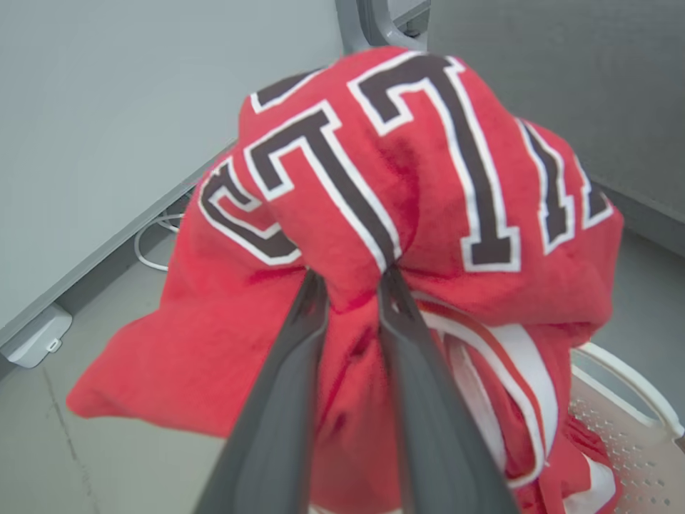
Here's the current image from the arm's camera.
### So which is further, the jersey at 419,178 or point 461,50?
point 461,50

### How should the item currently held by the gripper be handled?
It should be gripped firmly by a fold and moved slowly so that its loose fabric does not slip or snag.

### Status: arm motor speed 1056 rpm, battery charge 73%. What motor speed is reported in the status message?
1056 rpm

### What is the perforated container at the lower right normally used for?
A container of this kind is normally used for holding or carrying items such as laundry.

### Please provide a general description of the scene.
A gripper with two dark fingers is holding a bunched red garment with black and white lettering. Beneath it is a light-coloured perforated basket with more red and white fabric visible. Grey panels and a pale floor with a white cable form the background.

